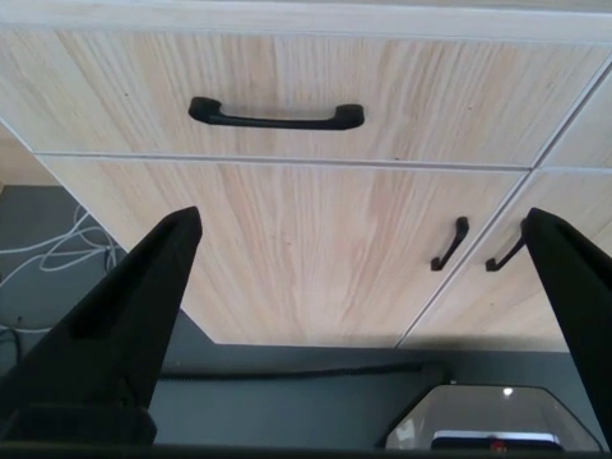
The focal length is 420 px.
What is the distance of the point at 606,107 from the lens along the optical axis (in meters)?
0.304

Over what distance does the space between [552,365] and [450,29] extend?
1.011 metres

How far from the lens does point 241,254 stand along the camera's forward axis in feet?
1.836

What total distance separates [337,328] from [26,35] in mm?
698

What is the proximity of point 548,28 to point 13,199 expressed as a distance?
136.0 centimetres

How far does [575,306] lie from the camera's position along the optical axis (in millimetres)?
103

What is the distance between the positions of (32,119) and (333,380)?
32.77 inches

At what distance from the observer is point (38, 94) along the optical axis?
0.328 meters

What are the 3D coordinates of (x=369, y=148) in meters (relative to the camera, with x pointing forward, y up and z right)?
(0.359, 0.068, 0.054)

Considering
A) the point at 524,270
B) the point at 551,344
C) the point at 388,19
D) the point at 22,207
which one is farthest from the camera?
the point at 22,207

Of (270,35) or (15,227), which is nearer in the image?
(270,35)

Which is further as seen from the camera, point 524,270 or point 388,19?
point 524,270

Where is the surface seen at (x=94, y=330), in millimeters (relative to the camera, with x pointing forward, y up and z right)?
(88, -20, -42)

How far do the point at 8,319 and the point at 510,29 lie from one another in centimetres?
122.9

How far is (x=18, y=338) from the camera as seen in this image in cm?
106.2

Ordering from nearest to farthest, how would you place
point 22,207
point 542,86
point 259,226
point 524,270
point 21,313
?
point 542,86, point 259,226, point 524,270, point 21,313, point 22,207

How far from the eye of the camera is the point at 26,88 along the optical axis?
32.4 centimetres

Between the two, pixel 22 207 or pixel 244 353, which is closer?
pixel 244 353

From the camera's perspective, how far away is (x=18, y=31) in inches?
11.01

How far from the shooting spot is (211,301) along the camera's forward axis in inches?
28.79

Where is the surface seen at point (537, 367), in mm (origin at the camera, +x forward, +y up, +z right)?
(997, -336, 564)

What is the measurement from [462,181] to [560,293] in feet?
0.986

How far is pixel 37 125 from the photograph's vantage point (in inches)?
14.10
